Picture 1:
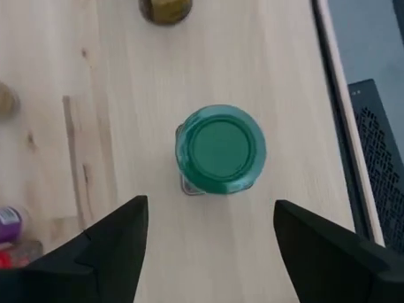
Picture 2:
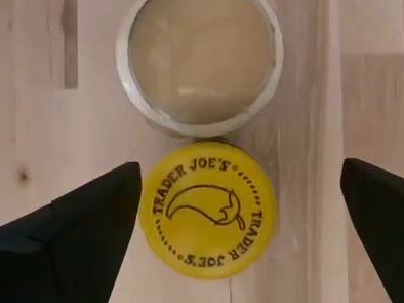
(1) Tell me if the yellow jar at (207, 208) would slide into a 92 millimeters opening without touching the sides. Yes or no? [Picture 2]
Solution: Yes
